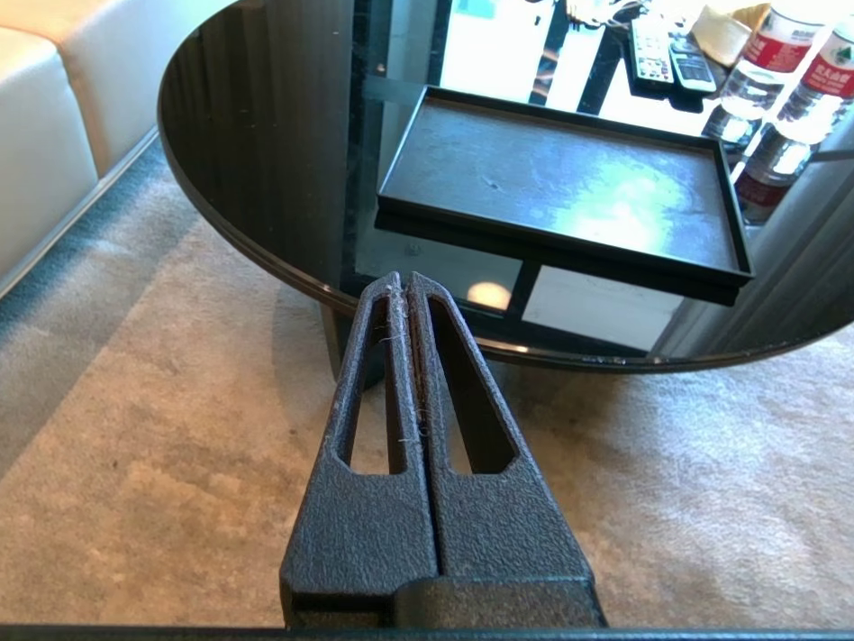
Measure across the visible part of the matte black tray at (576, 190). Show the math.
Actual size ≈ 36.0 cm
Edge pixels: (398, 151), (742, 227)
Size in pixels = √((742 - 398)² + (227 - 151)²) = 352 px
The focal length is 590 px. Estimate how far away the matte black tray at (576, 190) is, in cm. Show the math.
Depth = focal length · actual size / size in pixels = 590 · 36.0 / 352 = 60.3 cm
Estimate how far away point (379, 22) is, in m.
0.894
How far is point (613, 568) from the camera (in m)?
0.801
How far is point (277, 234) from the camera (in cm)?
55.1
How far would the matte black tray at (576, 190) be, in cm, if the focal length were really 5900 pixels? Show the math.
Depth = focal length · actual size / size in pixels = 5900 · 36.0 / 352 = 603.4 cm
